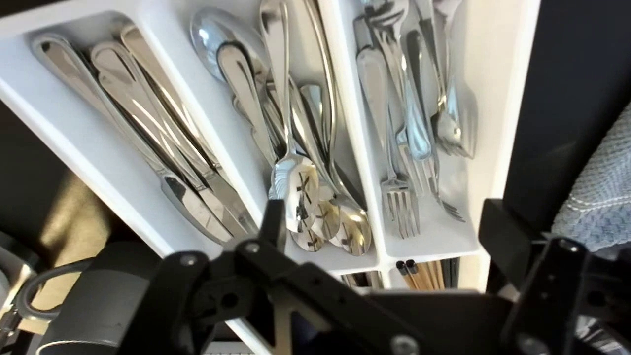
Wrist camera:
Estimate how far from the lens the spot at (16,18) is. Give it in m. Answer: About 0.172 m.
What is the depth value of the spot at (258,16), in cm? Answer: About 20.7 cm.
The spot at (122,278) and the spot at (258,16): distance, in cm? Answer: About 26.6 cm.
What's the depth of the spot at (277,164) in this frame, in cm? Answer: About 27.5 cm.
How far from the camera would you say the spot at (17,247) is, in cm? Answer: About 36.5 cm.
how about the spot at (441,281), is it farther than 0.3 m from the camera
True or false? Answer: True.
